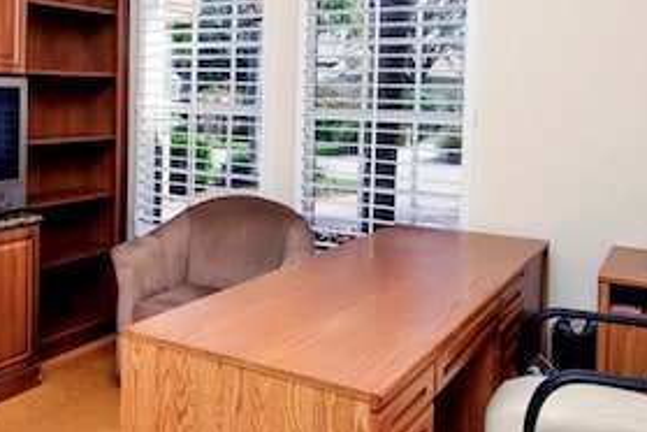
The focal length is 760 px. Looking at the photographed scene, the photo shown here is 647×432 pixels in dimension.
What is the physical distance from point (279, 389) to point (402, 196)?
224cm

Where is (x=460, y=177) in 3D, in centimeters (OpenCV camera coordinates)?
(62, -20, 380)

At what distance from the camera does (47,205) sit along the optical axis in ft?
12.4

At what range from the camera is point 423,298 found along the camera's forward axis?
2.49 m

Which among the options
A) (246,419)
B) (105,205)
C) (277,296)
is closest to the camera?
(246,419)

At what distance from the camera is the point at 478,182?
378 cm

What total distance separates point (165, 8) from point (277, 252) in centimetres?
165

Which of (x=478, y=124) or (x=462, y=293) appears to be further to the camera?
(x=478, y=124)

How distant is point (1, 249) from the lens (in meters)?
3.21

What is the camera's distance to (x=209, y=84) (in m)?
4.26

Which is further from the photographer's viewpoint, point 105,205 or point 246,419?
point 105,205

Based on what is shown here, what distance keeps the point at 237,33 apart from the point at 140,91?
763 mm

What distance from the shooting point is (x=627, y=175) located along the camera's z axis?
354cm

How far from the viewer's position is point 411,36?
3.77 metres

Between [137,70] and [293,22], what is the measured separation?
107cm

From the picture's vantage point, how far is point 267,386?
179 cm

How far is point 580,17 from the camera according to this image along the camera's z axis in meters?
3.52

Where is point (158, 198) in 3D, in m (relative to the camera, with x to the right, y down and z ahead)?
(-1.00, -0.10, 4.56)

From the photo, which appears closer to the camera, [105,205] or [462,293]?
[462,293]

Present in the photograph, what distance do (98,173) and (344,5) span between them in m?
1.73

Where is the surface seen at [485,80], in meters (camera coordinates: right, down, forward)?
(0.73, -0.64, 3.70)

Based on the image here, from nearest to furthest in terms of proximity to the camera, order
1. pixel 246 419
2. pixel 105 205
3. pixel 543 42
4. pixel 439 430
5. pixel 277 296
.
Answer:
pixel 246 419 < pixel 277 296 < pixel 439 430 < pixel 543 42 < pixel 105 205

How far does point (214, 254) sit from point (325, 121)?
90 cm
